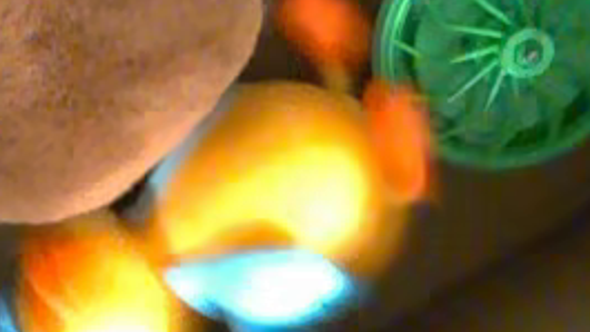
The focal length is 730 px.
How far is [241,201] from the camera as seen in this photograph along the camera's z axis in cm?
14.7

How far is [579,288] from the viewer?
0.522 ft

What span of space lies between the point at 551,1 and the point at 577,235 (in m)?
0.055

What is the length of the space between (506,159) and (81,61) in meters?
0.098

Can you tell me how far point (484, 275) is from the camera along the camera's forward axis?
0.624 feet

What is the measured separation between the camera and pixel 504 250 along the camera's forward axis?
0.626 ft

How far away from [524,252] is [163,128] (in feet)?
0.337

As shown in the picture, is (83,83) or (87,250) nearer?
(83,83)

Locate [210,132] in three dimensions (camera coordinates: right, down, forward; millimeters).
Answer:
(-18, -7, 151)

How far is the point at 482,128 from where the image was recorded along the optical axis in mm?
169

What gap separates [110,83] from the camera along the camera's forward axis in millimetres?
121

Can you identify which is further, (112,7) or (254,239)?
(254,239)

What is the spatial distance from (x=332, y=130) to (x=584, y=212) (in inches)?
2.80

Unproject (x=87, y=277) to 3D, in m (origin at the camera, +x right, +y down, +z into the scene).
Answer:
(-0.046, 0.025, 0.156)

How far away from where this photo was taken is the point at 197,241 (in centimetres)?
14.9

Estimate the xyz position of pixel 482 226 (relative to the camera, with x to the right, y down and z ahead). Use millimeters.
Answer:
(44, 15, 190)

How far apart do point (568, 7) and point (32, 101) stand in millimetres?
110

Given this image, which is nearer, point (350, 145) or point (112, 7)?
point (112, 7)

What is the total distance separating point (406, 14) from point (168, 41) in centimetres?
6.0

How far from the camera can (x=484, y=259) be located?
0.191 meters

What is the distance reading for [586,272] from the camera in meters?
0.164
